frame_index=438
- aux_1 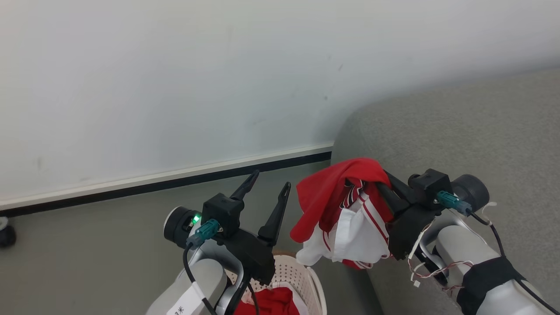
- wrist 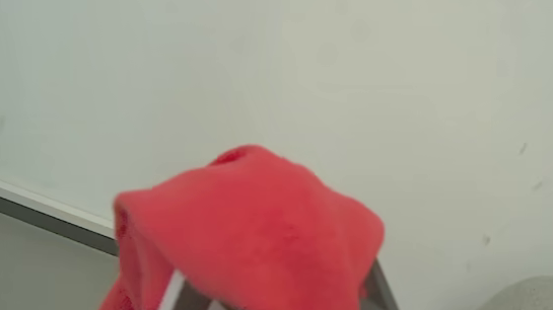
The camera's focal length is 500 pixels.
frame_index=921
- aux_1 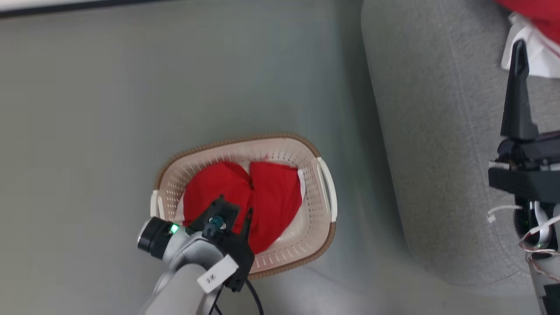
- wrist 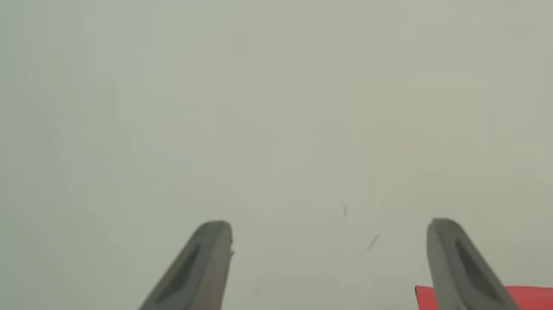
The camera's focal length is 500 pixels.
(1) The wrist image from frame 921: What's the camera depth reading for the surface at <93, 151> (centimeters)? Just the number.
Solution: 50.7
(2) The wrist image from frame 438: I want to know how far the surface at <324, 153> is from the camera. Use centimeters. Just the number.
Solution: 61.1
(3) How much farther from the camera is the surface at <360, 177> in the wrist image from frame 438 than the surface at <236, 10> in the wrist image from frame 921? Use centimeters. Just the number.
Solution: 14.0
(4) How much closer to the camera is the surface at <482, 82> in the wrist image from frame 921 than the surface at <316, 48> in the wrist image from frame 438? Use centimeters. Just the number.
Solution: 12.6
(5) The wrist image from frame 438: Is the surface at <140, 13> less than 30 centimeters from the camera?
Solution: no
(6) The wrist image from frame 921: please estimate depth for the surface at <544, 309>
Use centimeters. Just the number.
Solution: 23.1
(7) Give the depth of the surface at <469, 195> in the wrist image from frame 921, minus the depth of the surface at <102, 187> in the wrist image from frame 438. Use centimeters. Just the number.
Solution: -33.1
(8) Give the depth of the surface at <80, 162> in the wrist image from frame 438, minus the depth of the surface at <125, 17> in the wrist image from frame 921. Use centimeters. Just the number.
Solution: 32.3
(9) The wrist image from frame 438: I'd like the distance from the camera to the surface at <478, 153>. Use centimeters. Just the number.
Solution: 52.7
